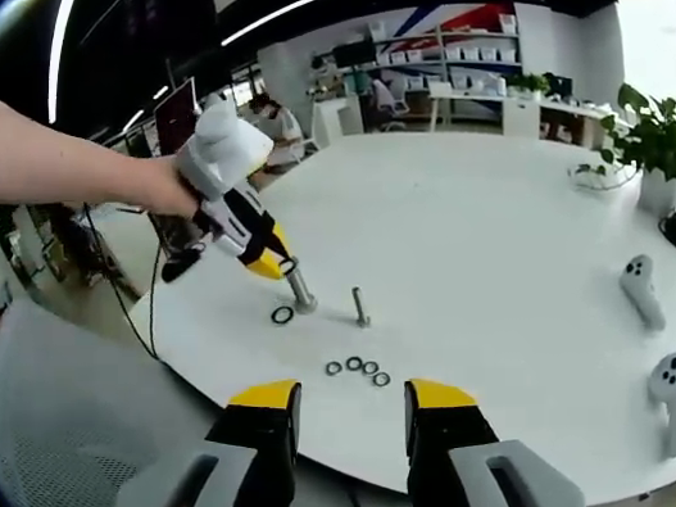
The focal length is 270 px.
I want to know how far the spot at (544, 335) is from the spot at (439, 95).
(A) 115.0 in
(B) 38.4 in
(C) 79.8 in
(D) 55.4 in
(A) 115.0 in

dist the spot at (373, 111) to the spot at (204, 321)?
(A) 685.4 in
(B) 348.9 in
(C) 177.6 in
(D) 1346.3 in
(C) 177.6 in

What's the distance between the spot at (350, 470) and the spot at (323, 76)?
(A) 65.7 in
(B) 116.5 in
(C) 206.6 in
(C) 206.6 in

Determine whether the spot at (350, 470) is located at a distance greater than 20 in from the camera.
(A) No
(B) Yes
(A) No

Along the viewing direction, how far away is the spot at (439, 95)?
(A) 94.6 in
(B) 286.0 in
(C) 164.5 in
(D) 54.4 in
(A) 94.6 in

Figure out whether the spot at (373, 111) or the spot at (204, 321) is nearer the camera.
(A) the spot at (373, 111)
(B) the spot at (204, 321)
(B) the spot at (204, 321)

